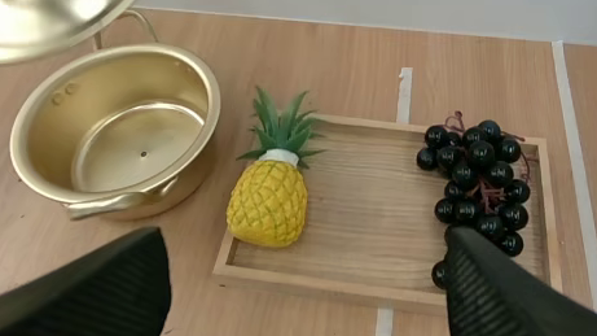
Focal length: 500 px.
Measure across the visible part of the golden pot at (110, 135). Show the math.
Physical size ≈ 16.1 cm
Edge pixels: (12, 131), (213, 131)
Size in the image = 213 − 12 = 201 px
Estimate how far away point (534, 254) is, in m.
0.403
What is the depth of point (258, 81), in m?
0.526
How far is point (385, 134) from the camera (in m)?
0.466
